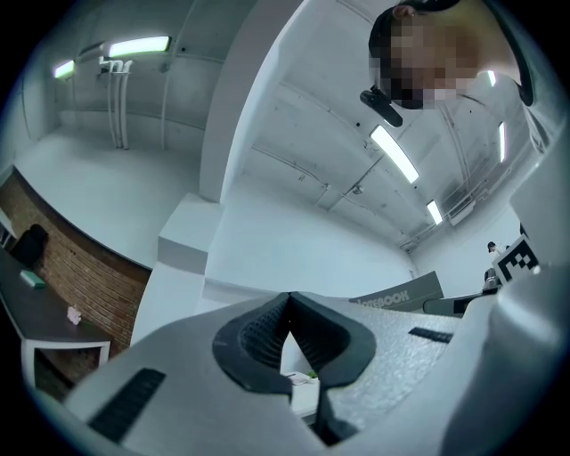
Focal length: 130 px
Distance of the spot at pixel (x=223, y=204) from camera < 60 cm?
no
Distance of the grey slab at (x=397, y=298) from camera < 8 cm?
no
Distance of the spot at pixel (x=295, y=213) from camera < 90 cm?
no
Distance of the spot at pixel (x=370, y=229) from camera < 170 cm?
no
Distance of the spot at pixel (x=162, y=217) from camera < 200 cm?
yes
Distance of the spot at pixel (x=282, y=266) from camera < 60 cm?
no
